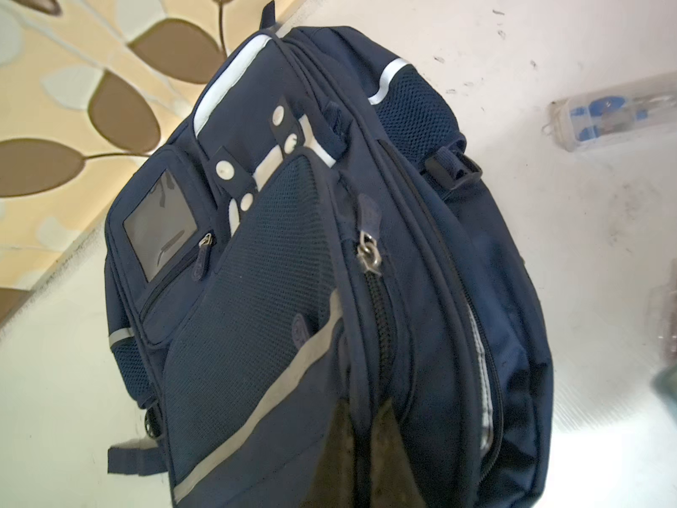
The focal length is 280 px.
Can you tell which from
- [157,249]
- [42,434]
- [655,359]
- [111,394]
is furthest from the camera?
[42,434]

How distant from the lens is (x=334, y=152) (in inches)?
6.88

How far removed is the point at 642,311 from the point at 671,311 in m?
0.018

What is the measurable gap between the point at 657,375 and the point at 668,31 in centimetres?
27.0

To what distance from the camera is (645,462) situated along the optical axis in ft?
0.613

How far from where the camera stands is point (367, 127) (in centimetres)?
16.8

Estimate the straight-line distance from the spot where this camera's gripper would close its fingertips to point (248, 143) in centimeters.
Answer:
19.4

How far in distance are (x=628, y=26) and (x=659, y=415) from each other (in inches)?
12.03

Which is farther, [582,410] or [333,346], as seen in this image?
[582,410]

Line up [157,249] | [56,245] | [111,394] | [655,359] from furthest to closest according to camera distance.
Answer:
[56,245], [111,394], [157,249], [655,359]

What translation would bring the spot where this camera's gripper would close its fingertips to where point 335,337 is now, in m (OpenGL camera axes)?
(-0.009, 0.018, -0.028)

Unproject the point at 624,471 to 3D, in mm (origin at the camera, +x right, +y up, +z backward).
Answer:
(212, -151, -190)

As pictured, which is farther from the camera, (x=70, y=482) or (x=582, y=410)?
(x=70, y=482)

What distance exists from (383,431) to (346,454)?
1.2 centimetres

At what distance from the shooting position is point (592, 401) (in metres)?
0.202

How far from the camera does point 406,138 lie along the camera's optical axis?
19.4 cm

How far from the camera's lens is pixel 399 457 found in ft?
0.222

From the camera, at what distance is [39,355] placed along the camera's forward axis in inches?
17.10

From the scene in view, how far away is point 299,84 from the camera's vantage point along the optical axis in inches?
7.53

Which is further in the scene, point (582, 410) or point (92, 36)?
point (92, 36)

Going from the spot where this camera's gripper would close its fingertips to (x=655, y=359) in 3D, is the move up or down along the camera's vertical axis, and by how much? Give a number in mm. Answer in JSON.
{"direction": "down", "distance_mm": 24}

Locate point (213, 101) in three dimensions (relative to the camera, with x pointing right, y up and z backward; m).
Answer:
(-0.105, 0.121, -0.251)

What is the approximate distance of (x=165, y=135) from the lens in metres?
0.422

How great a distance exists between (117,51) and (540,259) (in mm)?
471

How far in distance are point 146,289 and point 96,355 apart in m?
0.194

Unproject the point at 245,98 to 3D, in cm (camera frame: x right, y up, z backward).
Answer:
(-7.0, 11.1, -22.5)

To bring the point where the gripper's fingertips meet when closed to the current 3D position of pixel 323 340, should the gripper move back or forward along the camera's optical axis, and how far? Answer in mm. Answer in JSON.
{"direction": "forward", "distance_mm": 40}
